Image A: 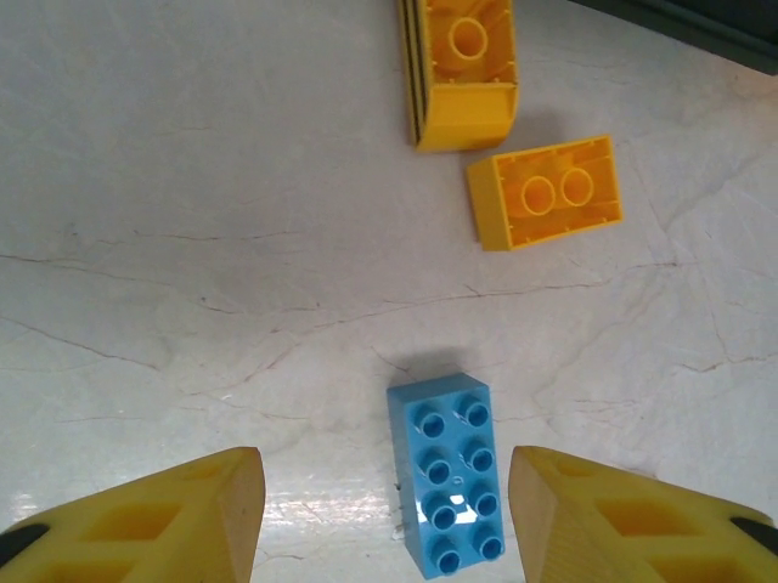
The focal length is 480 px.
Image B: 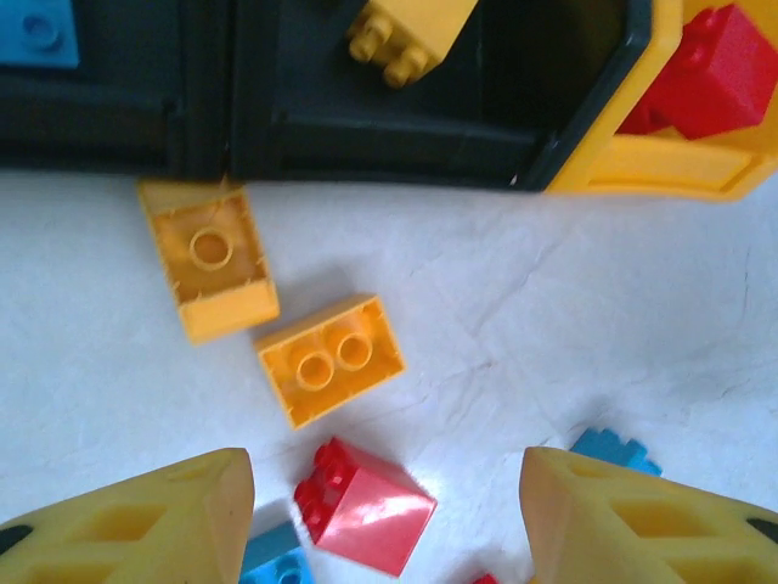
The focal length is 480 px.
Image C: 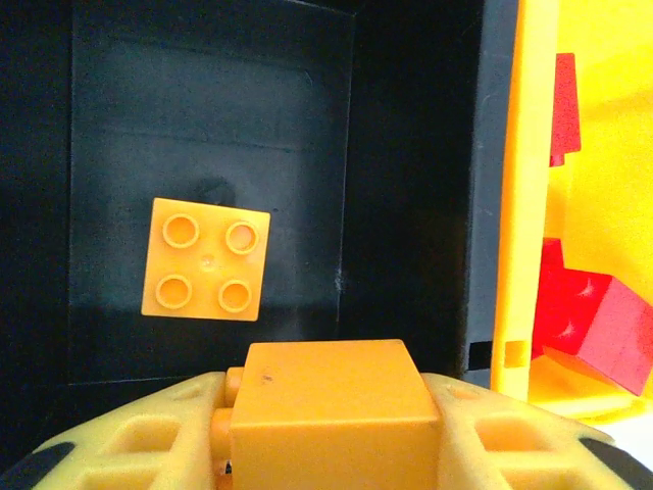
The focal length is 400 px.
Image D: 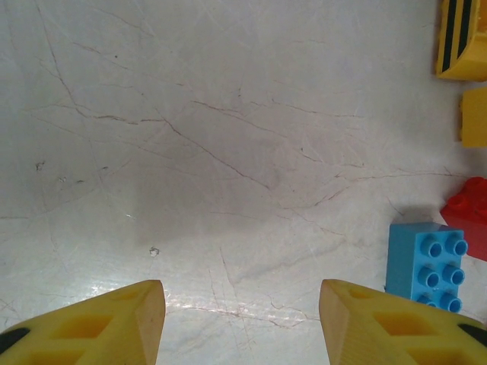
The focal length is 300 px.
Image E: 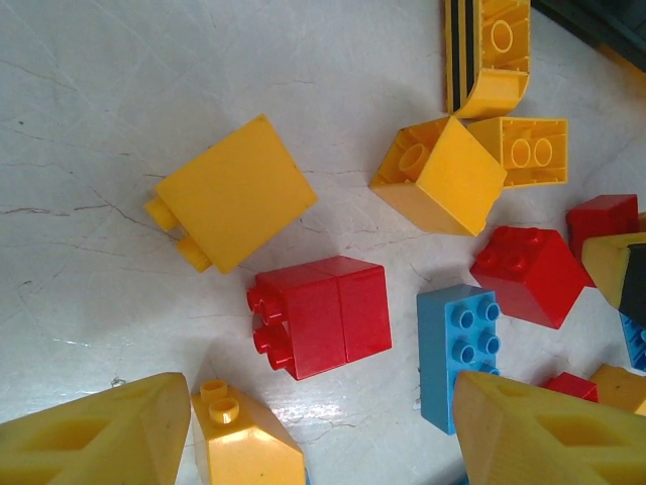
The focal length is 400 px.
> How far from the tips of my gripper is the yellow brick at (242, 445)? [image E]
about 4.7 centimeters
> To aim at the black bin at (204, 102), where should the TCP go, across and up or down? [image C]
4.2 centimeters to the left, 5.6 centimeters up
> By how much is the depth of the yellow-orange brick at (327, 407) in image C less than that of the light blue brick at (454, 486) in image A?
9.1 centimeters
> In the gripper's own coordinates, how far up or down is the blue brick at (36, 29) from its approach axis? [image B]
8.1 centimeters up
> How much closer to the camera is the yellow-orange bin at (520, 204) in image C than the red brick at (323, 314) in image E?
3.8 centimeters
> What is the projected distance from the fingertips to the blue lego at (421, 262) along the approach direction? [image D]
about 5.3 centimeters
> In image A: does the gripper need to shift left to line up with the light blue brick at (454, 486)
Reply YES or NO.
NO
